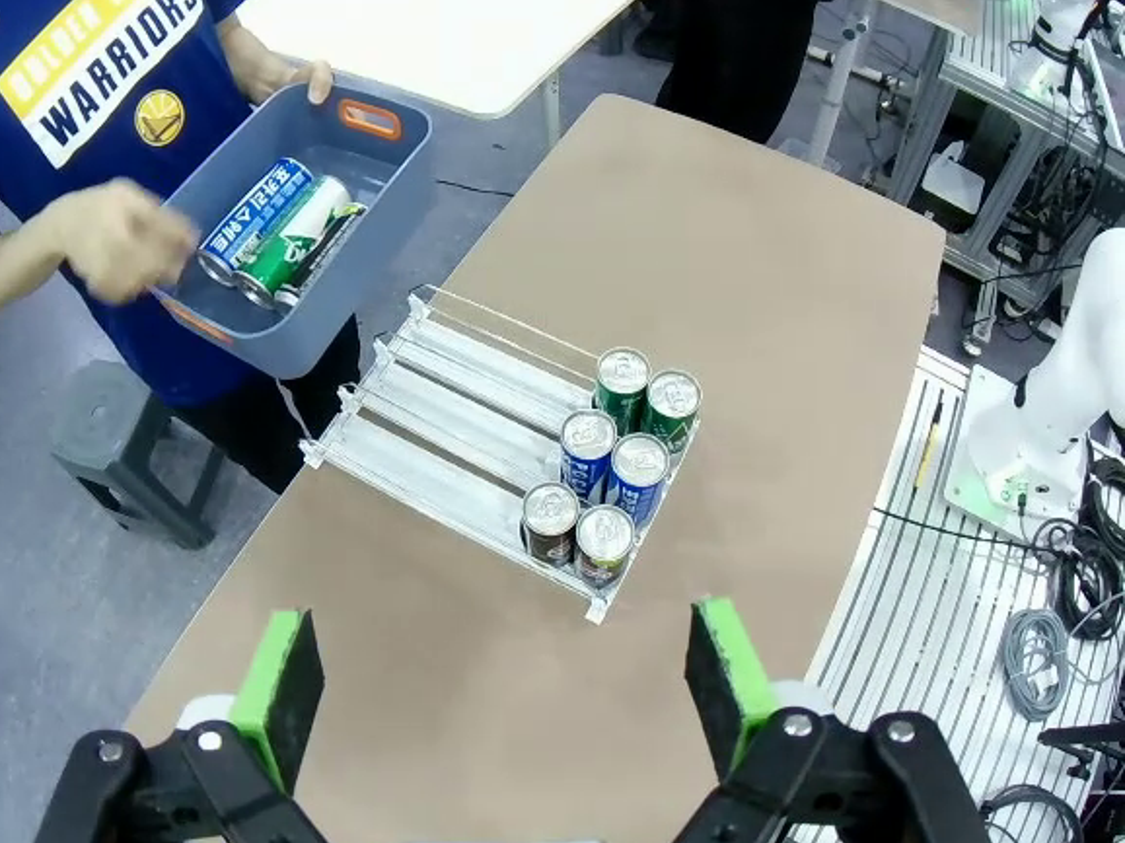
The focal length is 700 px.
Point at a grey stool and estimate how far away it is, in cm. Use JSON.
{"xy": [109, 423], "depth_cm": 139.0}
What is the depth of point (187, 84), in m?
0.627
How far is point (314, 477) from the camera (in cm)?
78.2
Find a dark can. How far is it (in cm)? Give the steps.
Location: (590, 437)
Opposite edges: (563, 450), (610, 460)
Apparent span = √((610 − 563)² + (460 − 450)²) = 48 px
Actual span ≈ 4.4 cm
Depth = focal length × actual span / apparent span = 700 × 4.4 / 48 = 64.2 cm
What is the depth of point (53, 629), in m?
1.564
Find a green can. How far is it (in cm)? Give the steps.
Location: (672, 402)
Opposite edges: (646, 404), (695, 417)
Apparent span = √((695 − 646)² + (417 − 404)²) = 51 px
Actual span ≈ 4.8 cm
Depth = focal length × actual span / apparent span = 700 × 4.8 / 51 = 65.9 cm
